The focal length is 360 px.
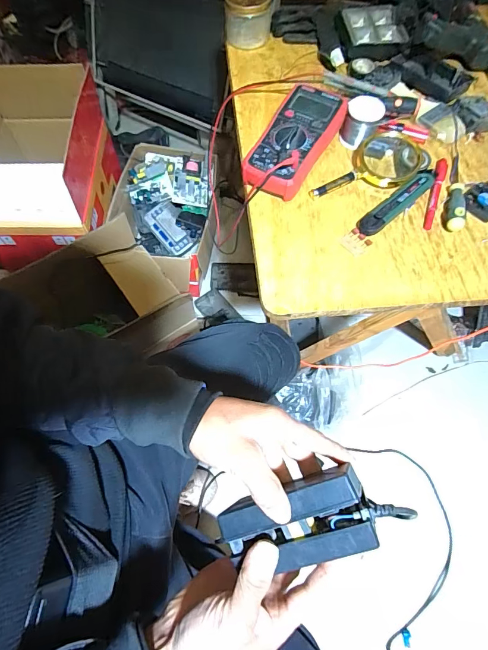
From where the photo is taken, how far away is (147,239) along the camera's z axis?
1.05 m

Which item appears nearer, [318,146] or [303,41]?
[318,146]

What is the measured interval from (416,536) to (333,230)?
72.5cm

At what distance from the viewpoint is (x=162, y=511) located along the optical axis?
1.489ft

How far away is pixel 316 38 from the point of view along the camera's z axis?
2.412 feet

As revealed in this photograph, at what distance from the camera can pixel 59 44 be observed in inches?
49.03

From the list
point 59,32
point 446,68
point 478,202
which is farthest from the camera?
point 59,32

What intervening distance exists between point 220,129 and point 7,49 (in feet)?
3.19

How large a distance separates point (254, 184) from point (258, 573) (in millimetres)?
476

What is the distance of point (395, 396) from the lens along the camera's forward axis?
39.57 inches

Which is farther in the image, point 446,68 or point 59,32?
point 59,32

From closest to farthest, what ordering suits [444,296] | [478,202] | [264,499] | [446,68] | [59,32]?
[264,499]
[444,296]
[478,202]
[446,68]
[59,32]

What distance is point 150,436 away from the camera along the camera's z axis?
1.081 feet

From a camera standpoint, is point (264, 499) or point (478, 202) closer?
point (264, 499)

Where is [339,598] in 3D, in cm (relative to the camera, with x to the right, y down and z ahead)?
(21.1, 60.9, 77.8)

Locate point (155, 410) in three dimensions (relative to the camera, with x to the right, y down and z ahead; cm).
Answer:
(-7.6, 7.3, 30.3)

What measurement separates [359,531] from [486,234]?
1.511 feet

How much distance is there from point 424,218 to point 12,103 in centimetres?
104.2

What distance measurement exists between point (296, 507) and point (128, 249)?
0.65 meters

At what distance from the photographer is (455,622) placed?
78.1 cm

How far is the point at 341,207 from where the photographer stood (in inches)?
21.81

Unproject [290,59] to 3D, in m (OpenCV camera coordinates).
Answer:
(0.083, -0.476, 0.700)

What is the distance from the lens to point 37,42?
133.8 centimetres
